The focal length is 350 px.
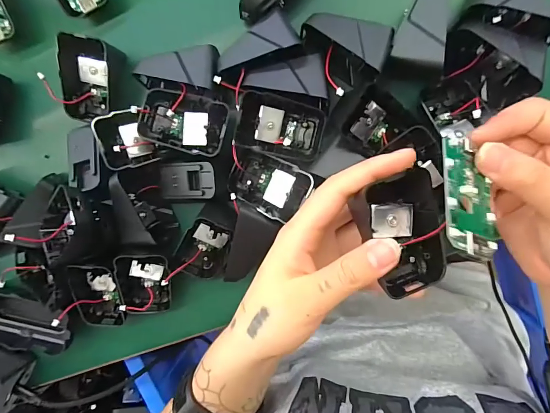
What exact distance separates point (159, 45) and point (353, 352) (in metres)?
0.35

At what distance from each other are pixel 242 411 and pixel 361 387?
0.09 metres

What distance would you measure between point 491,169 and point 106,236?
28.2 centimetres

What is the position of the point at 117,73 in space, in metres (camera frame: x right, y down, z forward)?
(-0.138, -0.116, 0.303)

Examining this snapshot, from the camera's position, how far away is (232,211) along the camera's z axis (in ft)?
0.93

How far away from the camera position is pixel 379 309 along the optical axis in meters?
0.36

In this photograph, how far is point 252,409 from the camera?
268 mm

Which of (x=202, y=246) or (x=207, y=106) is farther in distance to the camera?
(x=202, y=246)

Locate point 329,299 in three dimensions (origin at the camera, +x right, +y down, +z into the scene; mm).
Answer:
(30, 51, 187)

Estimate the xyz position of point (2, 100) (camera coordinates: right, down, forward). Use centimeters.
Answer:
(-25.0, -9.7, 31.6)

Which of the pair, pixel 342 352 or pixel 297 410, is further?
pixel 342 352

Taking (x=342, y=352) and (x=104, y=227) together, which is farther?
(x=342, y=352)

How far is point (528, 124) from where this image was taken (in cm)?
18.8

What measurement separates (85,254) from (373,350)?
0.888 ft

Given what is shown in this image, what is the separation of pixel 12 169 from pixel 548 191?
0.43 meters

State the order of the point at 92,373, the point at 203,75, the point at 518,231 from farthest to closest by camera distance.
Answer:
the point at 92,373
the point at 203,75
the point at 518,231

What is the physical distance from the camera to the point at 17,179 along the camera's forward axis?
0.34 metres

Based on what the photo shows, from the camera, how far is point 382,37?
0.826 feet

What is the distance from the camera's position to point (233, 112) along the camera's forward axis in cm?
26.9

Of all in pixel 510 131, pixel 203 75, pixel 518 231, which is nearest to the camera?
pixel 510 131

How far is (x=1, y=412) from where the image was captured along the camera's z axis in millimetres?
345

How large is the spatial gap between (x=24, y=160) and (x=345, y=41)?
32.7cm

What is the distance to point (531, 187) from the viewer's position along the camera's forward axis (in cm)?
17.4
